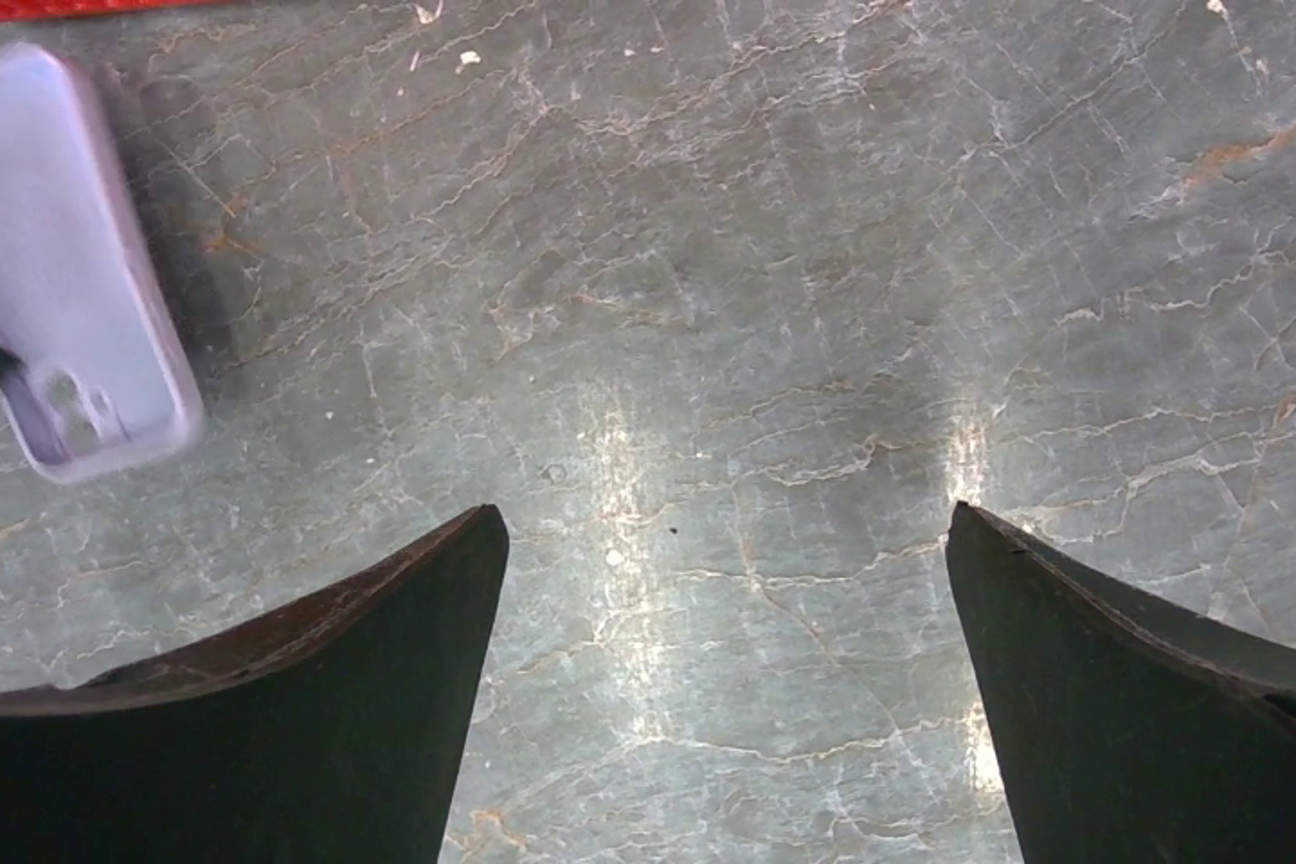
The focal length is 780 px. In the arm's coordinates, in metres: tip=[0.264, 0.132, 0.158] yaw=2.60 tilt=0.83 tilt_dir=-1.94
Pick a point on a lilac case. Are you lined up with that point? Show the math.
Lilac case: pixel (105, 404)
Spot straight below the gripper: (800, 451)
Gap right in the picture: about -0.271 m
Gap up in the picture: about 0.019 m
Picture right, in the arm's axes = (cos(yaw), sin(yaw)) = (cos(2.60), sin(2.60)) = (-0.857, 0.516)
Picture up, in the arm's axes = (-sin(yaw), cos(yaw)) = (-0.516, -0.857)
Move = gap right * picture right + gap up * picture up = -0.271 * (-0.857, 0.516) + 0.019 * (-0.516, -0.857) = (0.222, -0.156) m
Goal = tip + move = (0.264, 0.132) + (0.222, -0.156) = (0.486, -0.024) m
Distance to move = sqrt(0.222^2 + (-0.156)^2) = 0.271 m
Lined up (within 0.02 m)? 0.271 >= 0.02, so no
